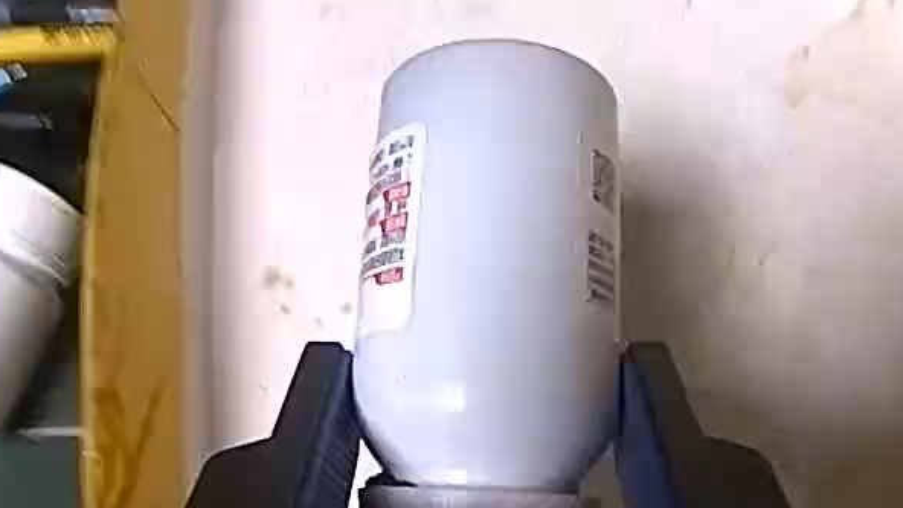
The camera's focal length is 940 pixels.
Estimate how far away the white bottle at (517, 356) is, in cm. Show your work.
Physical size ≈ 3.1 cm
Endpoints: (356, 354), (617, 358)
Size in the image = √((617 − 356)² + (358 − 354)²) = 261 px
Depth = focal length × physical size ÷ size in the image = 940 × 3.1 ÷ 261 = 11.2 cm
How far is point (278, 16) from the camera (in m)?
0.242
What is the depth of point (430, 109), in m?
0.121
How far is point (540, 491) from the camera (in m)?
0.101
